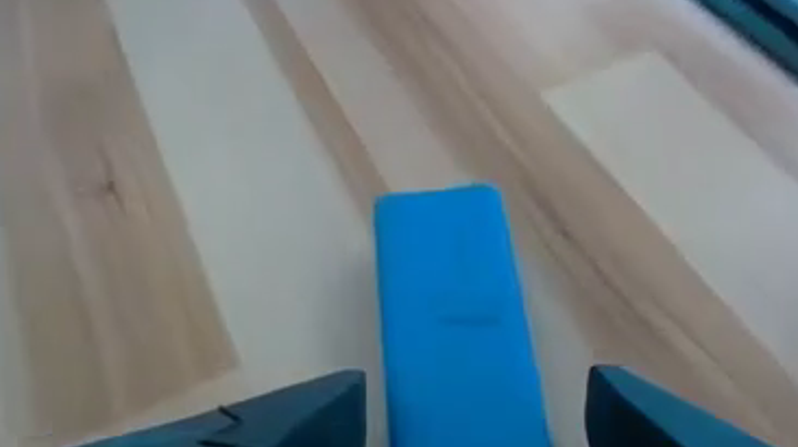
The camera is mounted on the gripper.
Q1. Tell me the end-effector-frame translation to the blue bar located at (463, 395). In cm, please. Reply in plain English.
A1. 0.2 cm to the left, 0.5 cm up and 0.7 cm back, relative to the hand.

